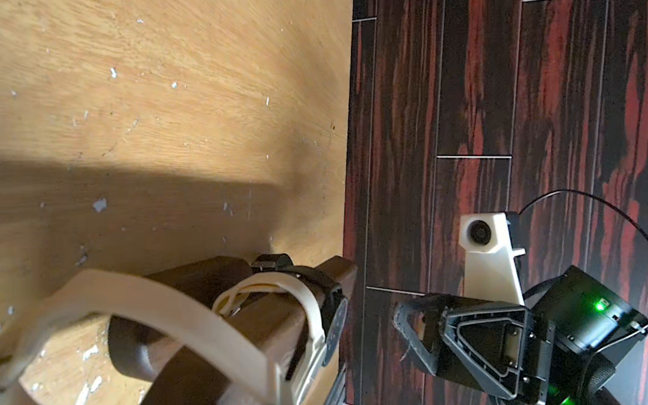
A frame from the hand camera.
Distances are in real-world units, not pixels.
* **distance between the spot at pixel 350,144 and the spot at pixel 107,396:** 0.618 m
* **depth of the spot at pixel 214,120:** 0.268 m
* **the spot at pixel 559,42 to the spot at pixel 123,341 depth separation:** 0.496 m
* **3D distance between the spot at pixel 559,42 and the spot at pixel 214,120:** 0.614 m
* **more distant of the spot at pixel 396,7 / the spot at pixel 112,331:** the spot at pixel 396,7
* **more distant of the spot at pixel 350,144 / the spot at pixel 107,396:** the spot at pixel 350,144
